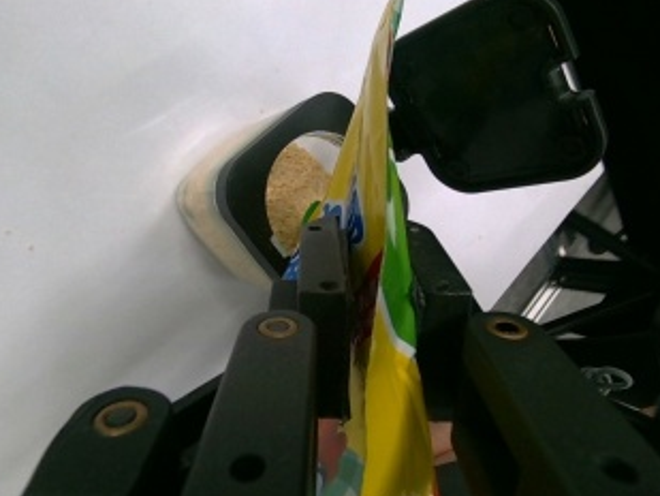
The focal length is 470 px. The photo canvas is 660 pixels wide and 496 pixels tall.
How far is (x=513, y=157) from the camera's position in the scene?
183mm

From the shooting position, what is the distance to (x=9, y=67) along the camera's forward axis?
0.20 meters

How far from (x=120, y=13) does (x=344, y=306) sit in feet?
0.70

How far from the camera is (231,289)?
261 millimetres

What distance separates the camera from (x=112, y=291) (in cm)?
22.8

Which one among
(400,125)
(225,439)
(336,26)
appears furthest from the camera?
(336,26)

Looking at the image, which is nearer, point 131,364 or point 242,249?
point 242,249

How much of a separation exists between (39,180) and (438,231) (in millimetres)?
250

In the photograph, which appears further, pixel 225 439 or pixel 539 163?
pixel 539 163

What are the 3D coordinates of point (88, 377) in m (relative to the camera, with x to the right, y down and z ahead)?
(-0.120, 0.064, 0.225)

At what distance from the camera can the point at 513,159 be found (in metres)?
0.18

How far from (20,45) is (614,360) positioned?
1.711ft

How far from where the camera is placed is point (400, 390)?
7.5 cm

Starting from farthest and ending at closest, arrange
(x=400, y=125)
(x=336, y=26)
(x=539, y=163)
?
1. (x=336, y=26)
2. (x=400, y=125)
3. (x=539, y=163)

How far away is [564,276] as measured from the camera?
149.7cm

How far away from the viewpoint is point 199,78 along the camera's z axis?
244 millimetres

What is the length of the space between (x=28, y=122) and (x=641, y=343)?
0.50m

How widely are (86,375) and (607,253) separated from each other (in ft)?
5.17

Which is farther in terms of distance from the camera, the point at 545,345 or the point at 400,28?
the point at 400,28

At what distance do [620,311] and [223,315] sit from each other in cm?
122.8

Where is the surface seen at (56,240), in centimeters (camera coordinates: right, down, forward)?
(-12.9, -0.3, 21.4)

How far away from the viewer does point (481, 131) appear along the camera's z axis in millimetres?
184

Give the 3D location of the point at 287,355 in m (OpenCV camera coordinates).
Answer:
(-0.006, 0.016, 0.068)
